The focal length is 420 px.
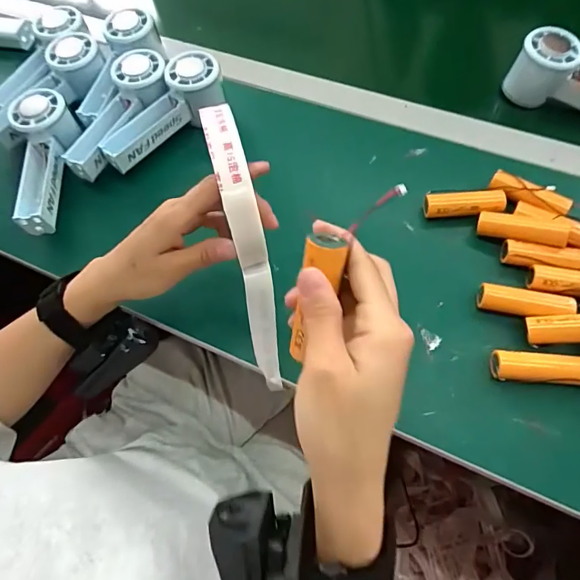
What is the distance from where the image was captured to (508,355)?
33.2cm

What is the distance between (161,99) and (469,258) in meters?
0.353

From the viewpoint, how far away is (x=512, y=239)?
37.0 cm

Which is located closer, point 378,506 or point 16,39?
point 378,506

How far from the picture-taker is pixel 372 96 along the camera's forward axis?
473mm

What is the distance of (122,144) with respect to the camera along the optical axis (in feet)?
1.396

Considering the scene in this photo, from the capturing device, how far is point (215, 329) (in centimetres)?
37.2

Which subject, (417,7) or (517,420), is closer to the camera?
(517,420)

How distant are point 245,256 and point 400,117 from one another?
0.984ft

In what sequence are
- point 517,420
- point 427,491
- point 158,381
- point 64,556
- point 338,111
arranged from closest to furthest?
point 64,556 → point 517,420 → point 338,111 → point 158,381 → point 427,491

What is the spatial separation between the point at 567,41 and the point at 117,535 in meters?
0.570

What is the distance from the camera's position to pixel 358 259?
0.704ft

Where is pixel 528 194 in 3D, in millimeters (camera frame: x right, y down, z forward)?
(217, -88, 376)

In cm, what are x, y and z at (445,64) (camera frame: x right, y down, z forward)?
(37.3, -54.4, 97.9)

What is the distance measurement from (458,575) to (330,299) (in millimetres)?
759

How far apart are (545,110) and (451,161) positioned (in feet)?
0.469

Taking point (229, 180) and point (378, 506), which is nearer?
point (378, 506)

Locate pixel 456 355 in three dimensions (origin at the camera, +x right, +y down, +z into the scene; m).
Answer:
(0.138, 0.053, 0.351)

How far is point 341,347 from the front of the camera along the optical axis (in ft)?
0.635

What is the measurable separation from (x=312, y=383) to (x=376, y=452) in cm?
4.3

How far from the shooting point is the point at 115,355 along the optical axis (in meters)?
0.327

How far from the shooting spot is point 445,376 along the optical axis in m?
0.347

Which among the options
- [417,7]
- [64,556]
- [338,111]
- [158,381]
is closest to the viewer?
[64,556]
